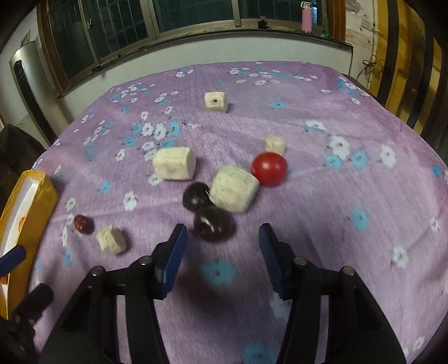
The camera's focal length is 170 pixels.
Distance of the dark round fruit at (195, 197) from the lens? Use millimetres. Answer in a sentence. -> The range from the camera to the dark round fruit at (195, 197) is 125 mm.
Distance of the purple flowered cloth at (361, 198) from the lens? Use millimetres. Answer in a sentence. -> The range from the camera to the purple flowered cloth at (361, 198) is 118 mm.
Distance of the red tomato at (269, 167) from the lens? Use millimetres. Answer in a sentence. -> The range from the camera to the red tomato at (269, 167) is 128 mm.
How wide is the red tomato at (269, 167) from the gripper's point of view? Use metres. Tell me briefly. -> The red tomato at (269, 167) has a width of 0.029 m.
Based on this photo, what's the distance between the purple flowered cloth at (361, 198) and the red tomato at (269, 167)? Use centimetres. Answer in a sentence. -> A straight line from the purple flowered cloth at (361, 198) to the red tomato at (269, 167) would be 9.4 cm long.
